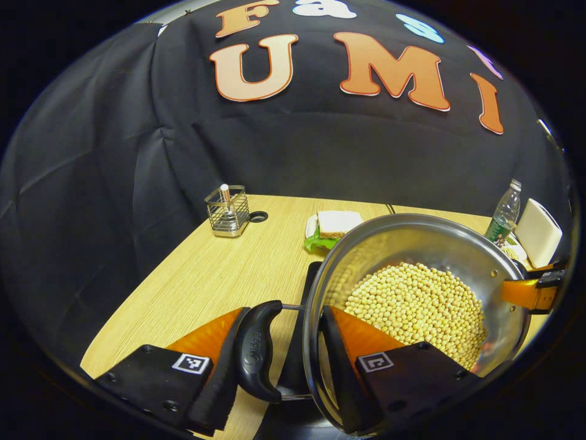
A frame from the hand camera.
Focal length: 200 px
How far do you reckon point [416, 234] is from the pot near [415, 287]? 7.1 centimeters.
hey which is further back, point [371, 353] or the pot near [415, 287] The pot near [415, 287].
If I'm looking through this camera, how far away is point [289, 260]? 39.4 centimeters.
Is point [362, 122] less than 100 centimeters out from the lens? Yep.
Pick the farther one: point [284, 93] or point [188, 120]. Point [188, 120].
